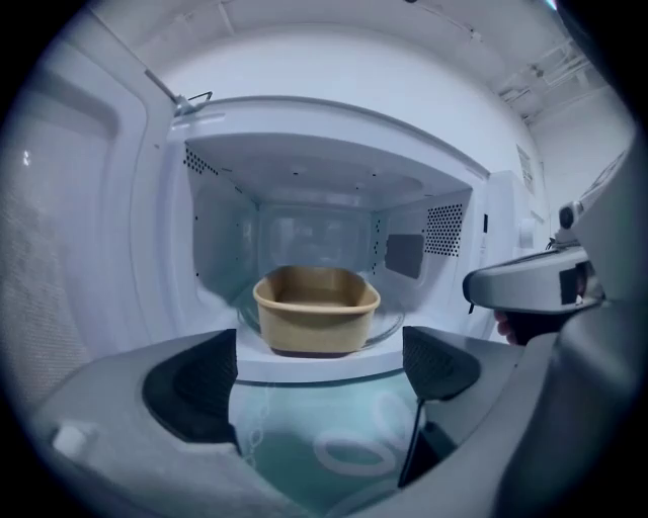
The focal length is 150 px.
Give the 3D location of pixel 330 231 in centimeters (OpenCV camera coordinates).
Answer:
(1.5, -6.6, 38.0)

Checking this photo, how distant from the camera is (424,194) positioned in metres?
0.187

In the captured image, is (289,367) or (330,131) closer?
(330,131)

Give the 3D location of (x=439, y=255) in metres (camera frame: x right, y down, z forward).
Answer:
(0.154, -0.002, 0.177)

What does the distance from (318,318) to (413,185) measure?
18.4cm

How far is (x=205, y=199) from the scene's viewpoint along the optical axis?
0.131 metres

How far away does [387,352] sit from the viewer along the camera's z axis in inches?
5.15

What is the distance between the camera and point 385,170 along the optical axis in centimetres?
13.7

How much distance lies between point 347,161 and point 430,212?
0.497ft

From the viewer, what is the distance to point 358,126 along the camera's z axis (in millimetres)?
95

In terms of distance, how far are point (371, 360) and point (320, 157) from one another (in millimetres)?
197

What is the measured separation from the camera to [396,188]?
0.185m

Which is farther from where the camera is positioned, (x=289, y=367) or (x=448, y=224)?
(x=448, y=224)

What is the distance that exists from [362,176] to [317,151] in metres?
0.069

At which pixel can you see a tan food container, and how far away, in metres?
(315, 310), 0.109 metres

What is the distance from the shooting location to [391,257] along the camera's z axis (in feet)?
0.968

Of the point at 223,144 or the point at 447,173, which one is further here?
the point at 447,173

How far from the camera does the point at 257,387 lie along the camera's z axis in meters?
0.125
